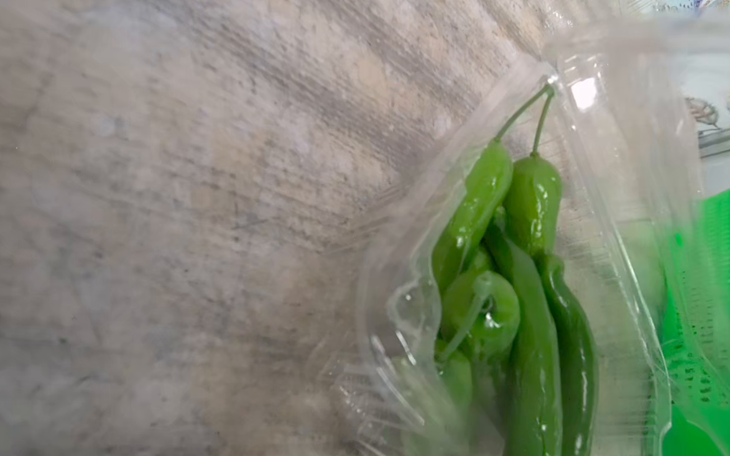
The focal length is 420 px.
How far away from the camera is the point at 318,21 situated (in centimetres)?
15.5

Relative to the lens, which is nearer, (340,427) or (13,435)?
(13,435)

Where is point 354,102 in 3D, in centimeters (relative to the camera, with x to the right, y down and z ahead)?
(-0.2, -4.2, 15.8)

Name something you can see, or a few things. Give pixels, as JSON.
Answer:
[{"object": "punnet", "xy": [620, 178]}]

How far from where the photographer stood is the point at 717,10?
1.457 ft

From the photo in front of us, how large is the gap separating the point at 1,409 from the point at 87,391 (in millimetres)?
12

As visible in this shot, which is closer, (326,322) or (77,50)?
(77,50)

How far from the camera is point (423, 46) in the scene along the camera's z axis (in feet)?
0.62

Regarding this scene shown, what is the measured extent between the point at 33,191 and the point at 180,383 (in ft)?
0.16

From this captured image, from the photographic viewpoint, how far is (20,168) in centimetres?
10.0

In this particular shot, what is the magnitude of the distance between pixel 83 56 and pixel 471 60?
16.1 cm

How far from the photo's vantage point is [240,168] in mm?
128

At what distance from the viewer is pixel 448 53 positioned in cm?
20.0

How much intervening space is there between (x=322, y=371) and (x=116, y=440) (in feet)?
0.17

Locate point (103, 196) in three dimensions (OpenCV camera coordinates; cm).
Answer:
(-5.7, -0.6, 10.8)

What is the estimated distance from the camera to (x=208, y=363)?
0.373 ft

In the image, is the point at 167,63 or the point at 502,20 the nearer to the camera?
the point at 167,63

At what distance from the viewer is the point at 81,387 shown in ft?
0.32
